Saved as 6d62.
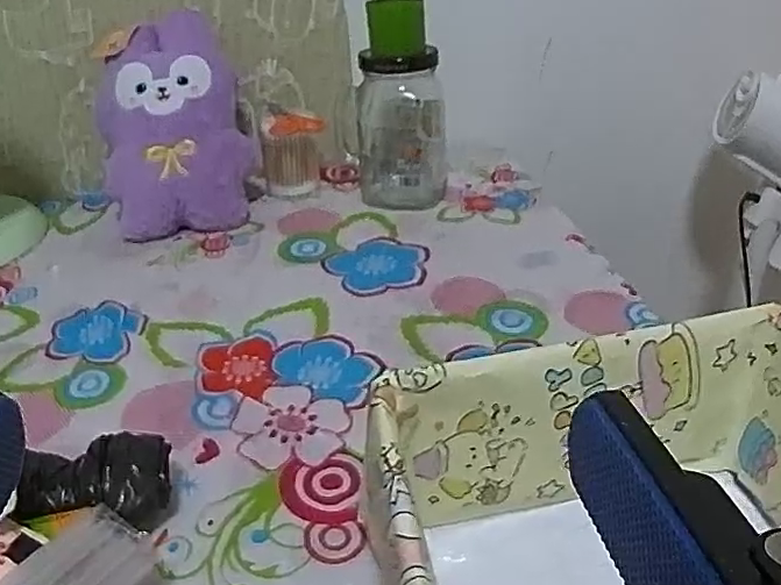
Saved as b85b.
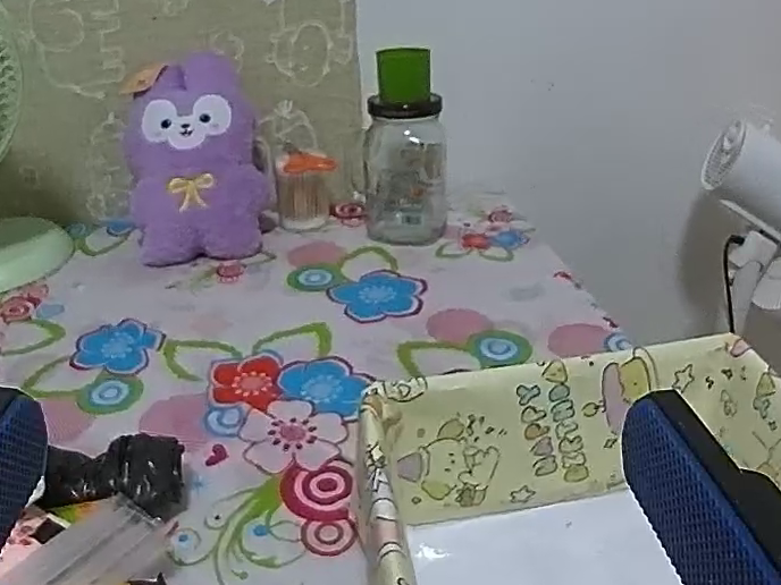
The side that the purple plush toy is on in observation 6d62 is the left.
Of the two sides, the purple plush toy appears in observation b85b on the left.
